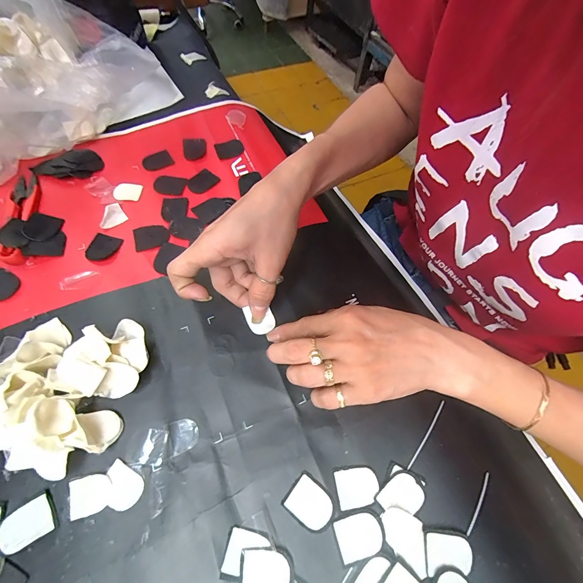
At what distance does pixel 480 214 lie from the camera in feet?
0.793

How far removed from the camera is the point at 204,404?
246 mm

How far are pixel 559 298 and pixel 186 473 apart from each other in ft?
0.945

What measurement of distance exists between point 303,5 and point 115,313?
2.287 metres

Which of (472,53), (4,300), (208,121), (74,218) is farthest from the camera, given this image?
(208,121)

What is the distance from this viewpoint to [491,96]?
0.661ft

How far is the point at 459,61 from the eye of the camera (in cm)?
20.5

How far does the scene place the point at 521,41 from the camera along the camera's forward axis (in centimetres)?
17.6

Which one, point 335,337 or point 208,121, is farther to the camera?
point 208,121

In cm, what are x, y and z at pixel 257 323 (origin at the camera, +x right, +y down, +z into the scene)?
(-3.1, 2.9, 27.6)

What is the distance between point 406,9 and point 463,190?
152 mm

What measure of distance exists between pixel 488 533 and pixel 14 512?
32.2 cm

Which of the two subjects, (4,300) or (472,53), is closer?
(472,53)

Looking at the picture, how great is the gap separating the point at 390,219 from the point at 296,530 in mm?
371

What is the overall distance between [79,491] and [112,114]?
408 millimetres

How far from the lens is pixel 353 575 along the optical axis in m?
0.202

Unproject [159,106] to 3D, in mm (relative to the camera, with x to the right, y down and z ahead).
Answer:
(-176, -248, 411)

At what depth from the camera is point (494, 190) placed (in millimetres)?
224

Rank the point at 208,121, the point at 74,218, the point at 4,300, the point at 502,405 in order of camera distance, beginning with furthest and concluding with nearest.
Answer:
the point at 208,121 → the point at 74,218 → the point at 4,300 → the point at 502,405

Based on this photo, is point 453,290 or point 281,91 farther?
point 281,91

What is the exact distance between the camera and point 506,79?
0.192m

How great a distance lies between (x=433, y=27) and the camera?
0.761 ft

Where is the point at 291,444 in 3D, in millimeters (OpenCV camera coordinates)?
(0, 117, 235)
